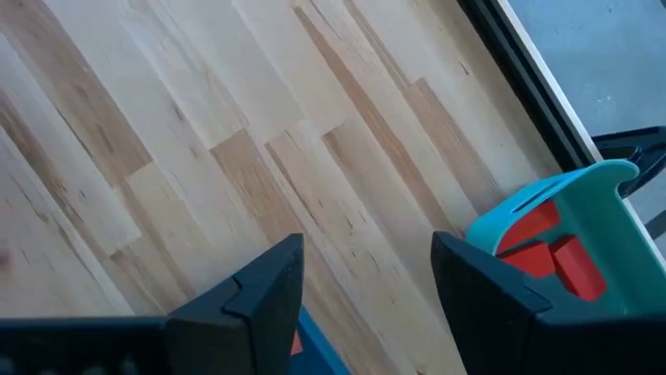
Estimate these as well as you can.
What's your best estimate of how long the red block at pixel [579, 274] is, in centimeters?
6.7 cm
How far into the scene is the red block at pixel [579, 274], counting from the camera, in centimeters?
31.9 cm
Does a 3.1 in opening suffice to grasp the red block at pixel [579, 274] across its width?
yes
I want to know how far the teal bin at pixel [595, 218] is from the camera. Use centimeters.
31.7 cm
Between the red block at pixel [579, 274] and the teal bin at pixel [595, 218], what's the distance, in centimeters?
5.5 cm
